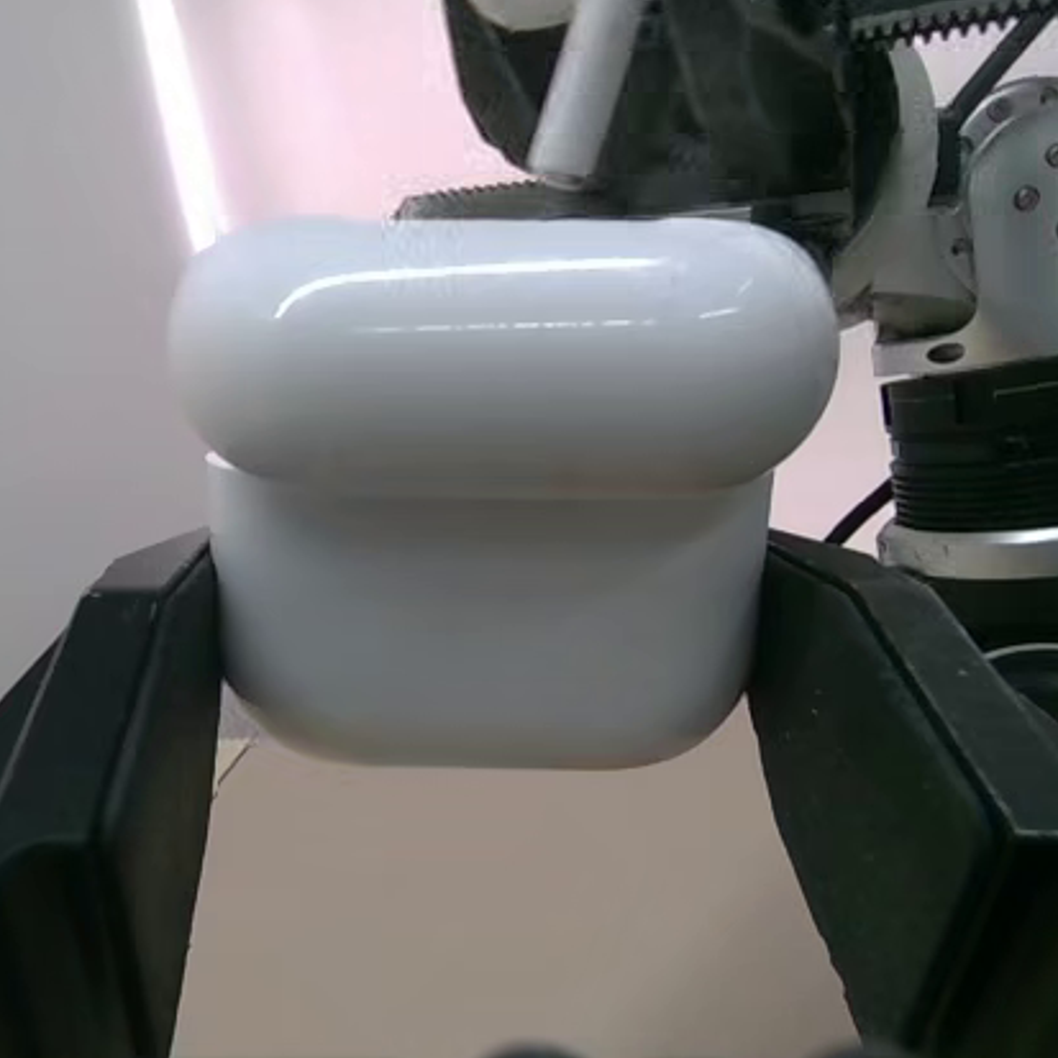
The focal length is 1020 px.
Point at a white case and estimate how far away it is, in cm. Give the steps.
Pixel: (505, 503)
Edges: (210, 492), (768, 496)
Size in pixels = sqrt((768 - 210)^2 + (496 - 492)^2) = 558 px
Physical size ≈ 4.7 cm
Distance = focal length * physical size / size in pixels = 1020 * 4.7 / 558 = 8.6 cm
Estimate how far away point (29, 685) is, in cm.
6.9
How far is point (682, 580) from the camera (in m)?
0.083
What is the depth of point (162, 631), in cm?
7.5
